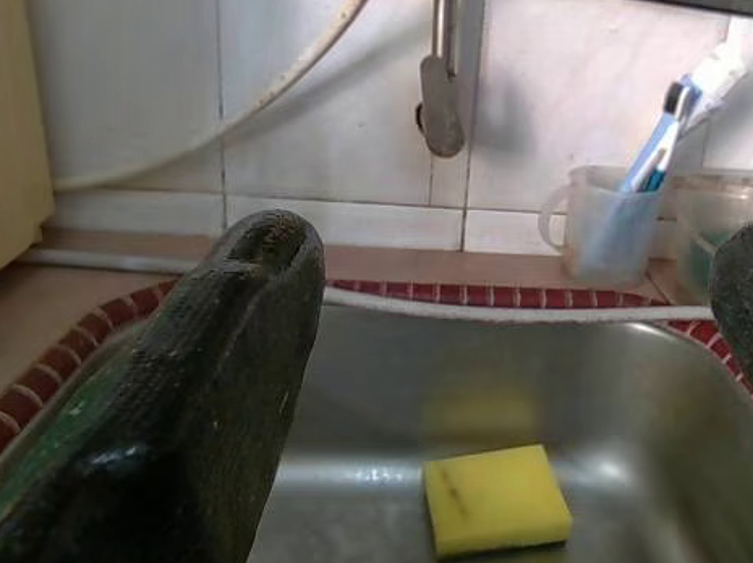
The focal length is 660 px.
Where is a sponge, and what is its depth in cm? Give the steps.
Pixel: (499, 499)
Edges: (428, 512), (561, 492)
Size in pixels = √((561 − 428)² + (512 − 492)²) = 134 px
Real size ≈ 9.4 cm
Depth = focal length × real size / size in pixels = 660 × 9.4 / 134 = 46.3 cm
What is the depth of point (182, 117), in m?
0.480
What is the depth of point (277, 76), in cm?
47.8
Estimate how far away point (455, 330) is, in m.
0.463
